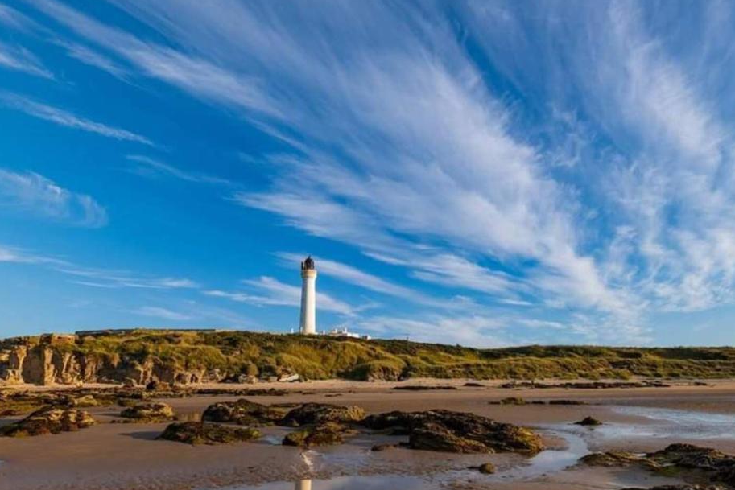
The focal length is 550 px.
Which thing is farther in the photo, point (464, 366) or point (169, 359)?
point (464, 366)

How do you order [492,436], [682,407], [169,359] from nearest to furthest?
[492,436] → [682,407] → [169,359]

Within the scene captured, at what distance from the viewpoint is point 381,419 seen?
69.4 feet

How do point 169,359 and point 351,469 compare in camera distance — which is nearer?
point 351,469

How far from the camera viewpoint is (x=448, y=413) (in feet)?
64.9

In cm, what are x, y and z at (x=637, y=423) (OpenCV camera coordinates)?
(1215, 809, 2417)

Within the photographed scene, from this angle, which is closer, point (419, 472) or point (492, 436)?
point (419, 472)

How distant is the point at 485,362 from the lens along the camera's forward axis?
231 ft

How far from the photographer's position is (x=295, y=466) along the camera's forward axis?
13.6 m

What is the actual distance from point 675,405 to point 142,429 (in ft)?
101

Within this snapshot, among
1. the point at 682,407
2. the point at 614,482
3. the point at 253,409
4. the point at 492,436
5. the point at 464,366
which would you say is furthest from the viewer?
the point at 464,366

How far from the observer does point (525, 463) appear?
1435 cm

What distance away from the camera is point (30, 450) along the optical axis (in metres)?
15.6

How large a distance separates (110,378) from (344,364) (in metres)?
24.2

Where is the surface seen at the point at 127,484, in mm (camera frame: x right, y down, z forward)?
(-5055, 5087, 11346)

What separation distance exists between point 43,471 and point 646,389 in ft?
165

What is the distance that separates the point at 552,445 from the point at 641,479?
207 inches

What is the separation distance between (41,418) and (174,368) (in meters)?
33.9

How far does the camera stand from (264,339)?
67779 millimetres

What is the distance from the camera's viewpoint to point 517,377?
63845 mm

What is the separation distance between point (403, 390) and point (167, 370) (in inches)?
903

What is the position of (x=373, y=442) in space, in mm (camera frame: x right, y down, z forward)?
(191, 6607, 17923)

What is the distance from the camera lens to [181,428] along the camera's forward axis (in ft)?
59.4
